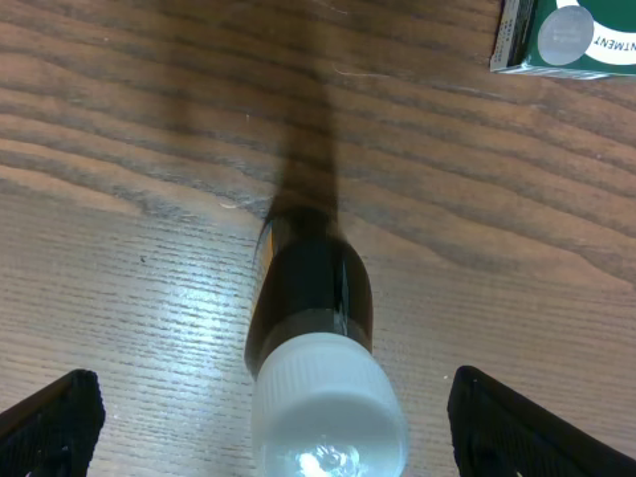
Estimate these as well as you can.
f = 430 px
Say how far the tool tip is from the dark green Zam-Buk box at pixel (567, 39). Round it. roughly 15cm
